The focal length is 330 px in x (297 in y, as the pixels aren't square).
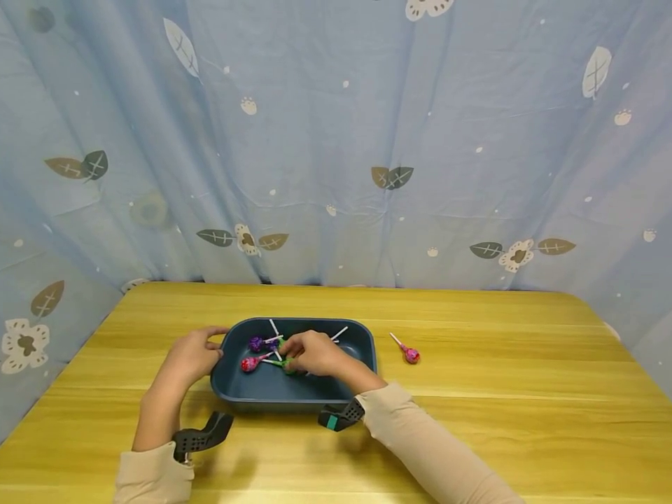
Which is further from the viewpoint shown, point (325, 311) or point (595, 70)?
point (325, 311)

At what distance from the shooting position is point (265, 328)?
0.603 m

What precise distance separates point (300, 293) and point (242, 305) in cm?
12.5

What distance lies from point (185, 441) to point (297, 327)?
250mm

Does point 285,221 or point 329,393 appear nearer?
point 329,393

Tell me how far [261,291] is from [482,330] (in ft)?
1.523

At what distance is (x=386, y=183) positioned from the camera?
0.582 metres

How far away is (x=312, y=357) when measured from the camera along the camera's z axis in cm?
47.7

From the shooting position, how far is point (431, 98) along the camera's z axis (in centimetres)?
48.9

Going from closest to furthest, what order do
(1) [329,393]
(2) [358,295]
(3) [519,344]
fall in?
(1) [329,393] < (3) [519,344] < (2) [358,295]

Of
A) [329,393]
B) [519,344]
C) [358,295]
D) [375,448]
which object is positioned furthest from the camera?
[358,295]

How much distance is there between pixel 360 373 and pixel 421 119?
425 millimetres

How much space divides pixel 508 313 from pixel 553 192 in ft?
0.912

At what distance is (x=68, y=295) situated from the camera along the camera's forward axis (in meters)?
0.560

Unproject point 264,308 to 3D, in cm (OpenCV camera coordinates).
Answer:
(-14.8, 13.0, 69.0)

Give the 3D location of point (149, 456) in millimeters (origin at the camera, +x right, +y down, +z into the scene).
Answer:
(-194, 236, 346)

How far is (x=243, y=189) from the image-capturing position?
59.6 cm

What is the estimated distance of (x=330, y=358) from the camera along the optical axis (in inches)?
18.36

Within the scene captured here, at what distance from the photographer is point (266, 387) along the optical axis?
0.536 metres

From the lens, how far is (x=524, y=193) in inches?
22.87

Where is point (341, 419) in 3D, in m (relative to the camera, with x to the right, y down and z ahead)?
(0.007, 0.226, 0.401)

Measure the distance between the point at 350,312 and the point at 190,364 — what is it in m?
0.342
